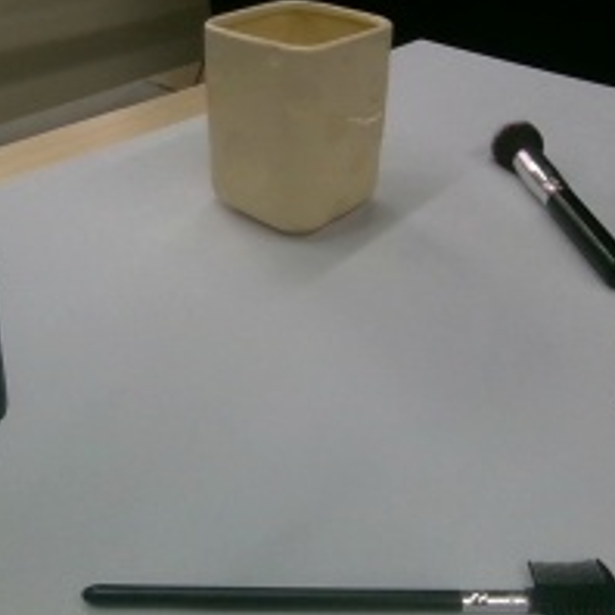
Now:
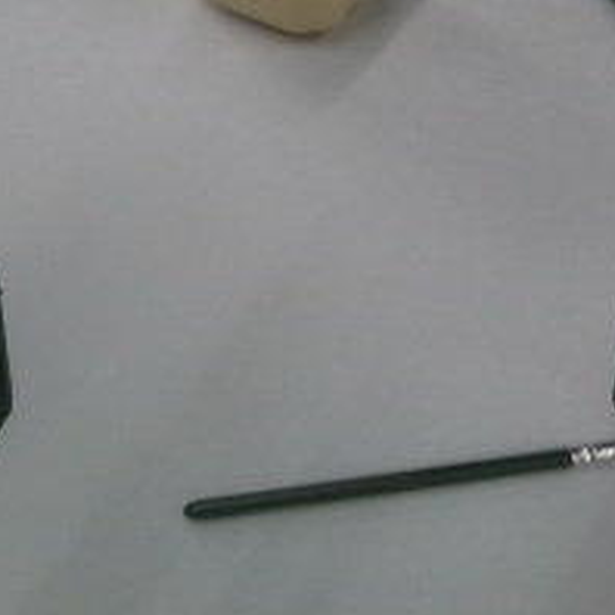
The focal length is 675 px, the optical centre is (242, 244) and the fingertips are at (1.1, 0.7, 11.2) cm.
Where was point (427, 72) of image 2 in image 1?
[392, 271]
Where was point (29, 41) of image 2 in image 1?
[68, 215]
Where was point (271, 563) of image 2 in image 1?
out of view
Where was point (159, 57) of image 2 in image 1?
[171, 237]
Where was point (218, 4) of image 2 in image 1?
[228, 205]
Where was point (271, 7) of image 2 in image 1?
[267, 208]
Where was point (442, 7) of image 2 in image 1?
[415, 226]
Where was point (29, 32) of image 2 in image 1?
[70, 208]
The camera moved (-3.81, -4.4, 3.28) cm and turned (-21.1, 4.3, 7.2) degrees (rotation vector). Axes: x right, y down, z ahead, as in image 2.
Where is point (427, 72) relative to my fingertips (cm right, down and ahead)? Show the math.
Match in image 1: (392, 271)
Lens distortion: small
Corrected for the turn = (392, 271) rotated by (21.1, -4.3, -7.2) degrees = (333, -1)
Disparity in x = 333 - 427 = -94 px
Pixels from centre = 333 - 242 = 91 px
Depth = (focal length * move right - pixels from centre * move ahead) / disparity = (675 * (-3.81) - 91 * 3.28) / (-94) = (-2571.75 - 298.48) / (-94) = -2870.23 / (-94) = 30.5 cm
Right of the camera = (x - centre x) * depth / focal length = (427 - 242) * 30.5 / 675 = 8.4 cm
Down from the camera = (y - centre y) * depth / focal length = (72 - 244) * 30.5 / 675 = -7.8 cm
From the fingertips = (right, down, depth) - fingertips = (8.4, -7.8, 30.5) - (1.1, 0.7, 11.2) = (7.3, -8.5, 19.3) cm
Between the fingers? no
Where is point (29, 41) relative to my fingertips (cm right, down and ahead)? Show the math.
Match in image 1: (68, 215)
Lens distortion: small
Corrected for the turn = (68, 215) rotated by (21.1, -4.3, -7.2) degrees = (-24, -25)
Disparity in y = -25 - 41 = -66 px
Pixels from centre = -25 - 244 = -269 px
Depth = (focal length * move down - pixels from centre * move ahead) / disparity = (675 * (-4.4) - (-269) * 3.28) / (-66) = (-2970 - (-882.32)) / (-66) = -2087.68 / (-66) = 31.6 cm
Right of the camera = (x - centre x) * depth / focal length = (29 - 242) * 31.6 / 675 = -10.0 cm
Down from the camera = (y - centre y) * depth / focal length = (41 - 244) * 31.6 / 675 = -9.5 cm
From the fingertips = (right, down, depth) - fingertips = (-10.0, -9.5, 31.6) - (1.1, 0.7, 11.2) = (-11.1, -10.2, 20.4) cm
Between the fingers? no
